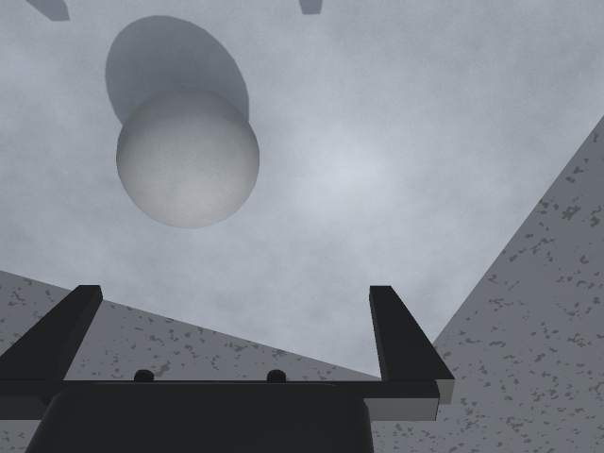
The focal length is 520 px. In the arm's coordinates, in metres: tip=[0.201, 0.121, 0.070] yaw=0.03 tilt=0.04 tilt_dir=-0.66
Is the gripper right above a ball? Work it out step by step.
Ball: at (188, 158)
Spot straight below the gripper: (247, 193)
Gap right in the picture ~ -0.022 m
Gap up in the picture ~ 0.026 m
Picture right, in the arm's axes = (cos(yaw), sin(yaw)) = (cos(0.03), sin(0.03)) = (1.000, 0.030)
Picture up, in the arm's axes = (-sin(yaw), cos(yaw)) = (-0.030, 1.000)
Move = gap right * picture right + gap up * picture up = -0.022 * (1.000, 0.030) + 0.026 * (-0.030, 1.000) = (-0.023, 0.025) m
Goal = tip + move = (0.201, 0.121) + (-0.023, 0.025) = (0.178, 0.146) m
Length of the move = sqrt((-0.023)**2 + 0.025**2) = 0.034 m
Lined up (within 0.02 m)? 0.034 >= 0.02, so no
